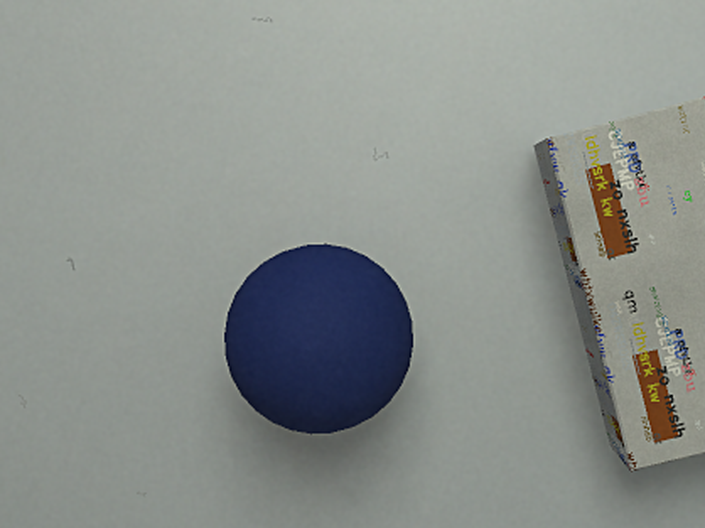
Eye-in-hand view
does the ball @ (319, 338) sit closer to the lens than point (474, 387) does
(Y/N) Y
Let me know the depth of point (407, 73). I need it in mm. 273
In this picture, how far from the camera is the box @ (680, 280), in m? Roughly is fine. 0.24
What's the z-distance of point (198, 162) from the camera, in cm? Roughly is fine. 28
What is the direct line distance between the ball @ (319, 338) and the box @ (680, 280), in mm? 113
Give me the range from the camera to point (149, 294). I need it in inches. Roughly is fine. 11
